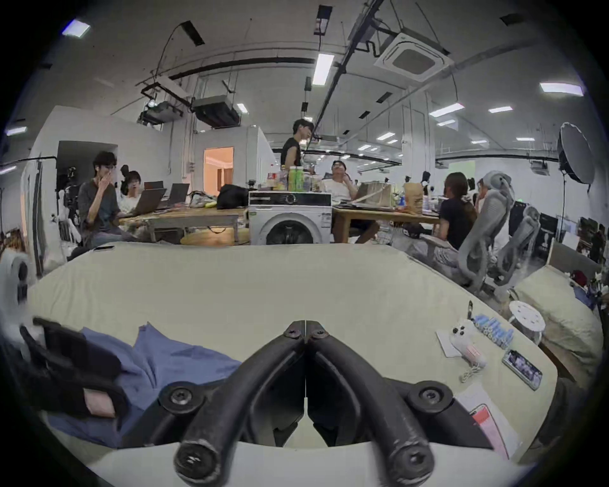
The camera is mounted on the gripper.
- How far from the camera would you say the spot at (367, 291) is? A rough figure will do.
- 0.51 m.
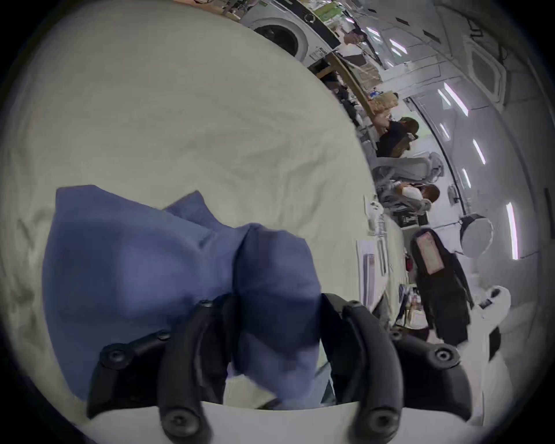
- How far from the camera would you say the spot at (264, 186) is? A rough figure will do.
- 0.21 m.
